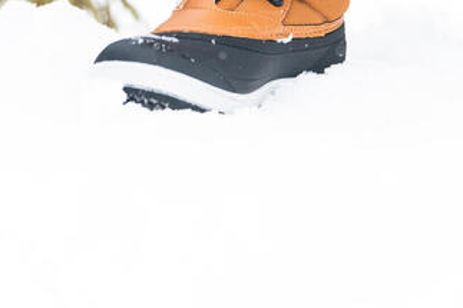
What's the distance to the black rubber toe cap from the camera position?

Approximately 136 cm.

